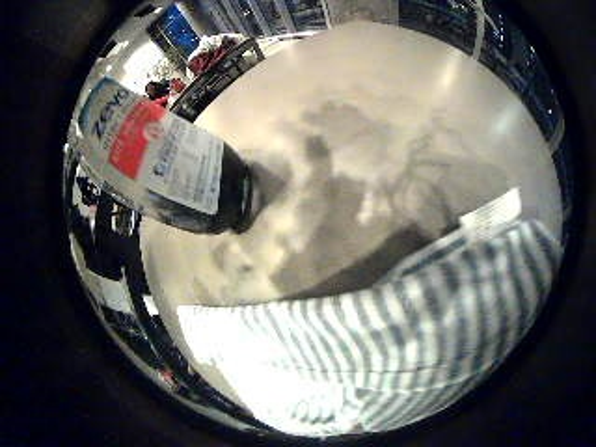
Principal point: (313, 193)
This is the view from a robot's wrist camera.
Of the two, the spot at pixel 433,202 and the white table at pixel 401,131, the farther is the white table at pixel 401,131.
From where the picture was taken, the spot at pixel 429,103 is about 0.119 metres away.
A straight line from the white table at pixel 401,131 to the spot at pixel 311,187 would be 0.097 metres long.
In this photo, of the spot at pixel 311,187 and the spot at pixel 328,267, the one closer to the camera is the spot at pixel 328,267.
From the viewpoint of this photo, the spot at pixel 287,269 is 0.095 metres away.
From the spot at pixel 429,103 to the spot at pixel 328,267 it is 0.197 metres.
